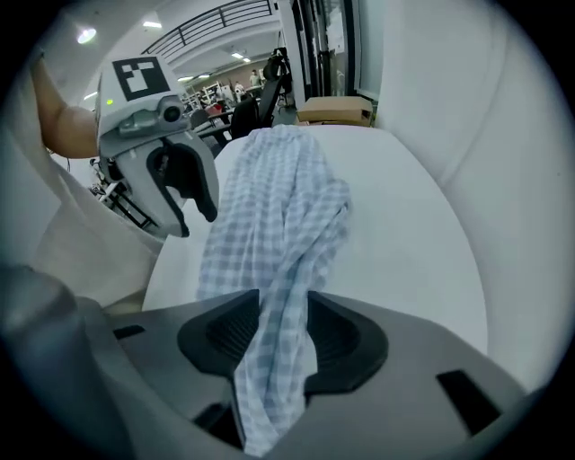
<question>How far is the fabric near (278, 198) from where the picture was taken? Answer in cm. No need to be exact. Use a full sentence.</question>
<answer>The distance between the lens and the fabric near (278, 198) is 24 cm.</answer>
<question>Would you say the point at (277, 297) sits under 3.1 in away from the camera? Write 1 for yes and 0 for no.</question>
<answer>0</answer>
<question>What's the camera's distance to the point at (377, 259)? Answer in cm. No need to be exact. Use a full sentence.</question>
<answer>In this image, the depth of the point at (377, 259) is roughly 16 cm.</answer>
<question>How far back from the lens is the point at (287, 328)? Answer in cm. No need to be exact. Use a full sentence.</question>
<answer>Looking through the camera, the point at (287, 328) is about 13 cm away.</answer>
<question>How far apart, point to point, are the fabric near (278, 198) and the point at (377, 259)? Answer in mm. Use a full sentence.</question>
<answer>The straight-line distance between the fabric near (278, 198) and the point at (377, 259) is 185 mm.</answer>
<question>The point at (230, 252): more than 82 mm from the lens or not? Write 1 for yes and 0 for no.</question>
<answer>1</answer>
